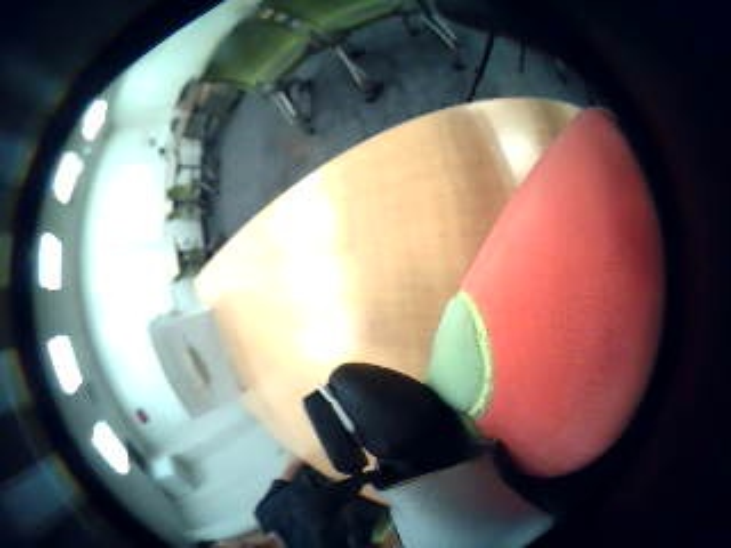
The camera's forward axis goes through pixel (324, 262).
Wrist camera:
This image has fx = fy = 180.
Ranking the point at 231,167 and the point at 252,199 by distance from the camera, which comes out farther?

the point at 231,167

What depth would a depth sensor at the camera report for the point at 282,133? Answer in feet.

~4.0 ft

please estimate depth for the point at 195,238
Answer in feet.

~8.5 ft

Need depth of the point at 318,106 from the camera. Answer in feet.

~3.1 ft

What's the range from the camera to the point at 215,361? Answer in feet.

~1.1 ft

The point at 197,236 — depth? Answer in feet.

~8.6 ft

